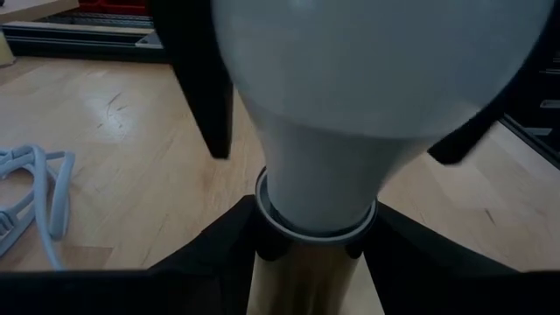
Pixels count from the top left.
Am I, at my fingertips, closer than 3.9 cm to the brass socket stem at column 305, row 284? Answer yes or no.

Yes.

